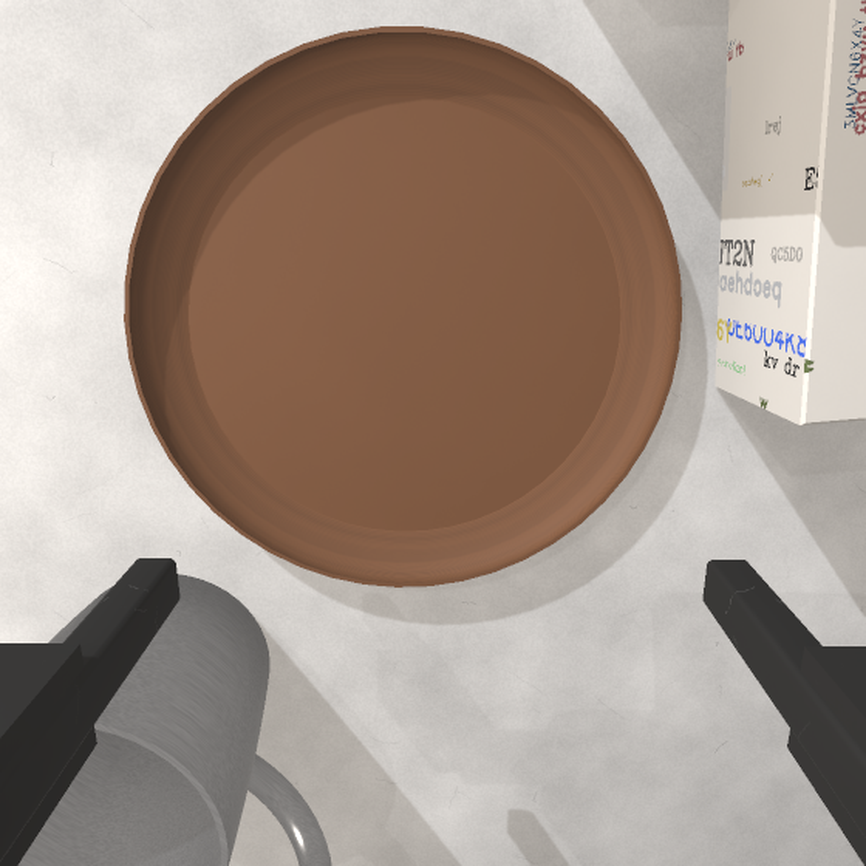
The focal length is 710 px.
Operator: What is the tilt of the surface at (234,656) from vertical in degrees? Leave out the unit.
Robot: 3
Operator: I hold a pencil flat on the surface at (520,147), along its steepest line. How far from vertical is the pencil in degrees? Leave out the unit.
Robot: 90
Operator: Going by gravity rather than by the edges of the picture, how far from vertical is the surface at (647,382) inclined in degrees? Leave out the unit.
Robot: 57
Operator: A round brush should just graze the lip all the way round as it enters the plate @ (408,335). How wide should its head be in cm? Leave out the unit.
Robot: 15.4
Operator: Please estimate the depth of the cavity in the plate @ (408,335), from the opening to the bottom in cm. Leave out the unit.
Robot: 0.9
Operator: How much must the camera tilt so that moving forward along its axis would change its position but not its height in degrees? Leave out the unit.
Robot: 74
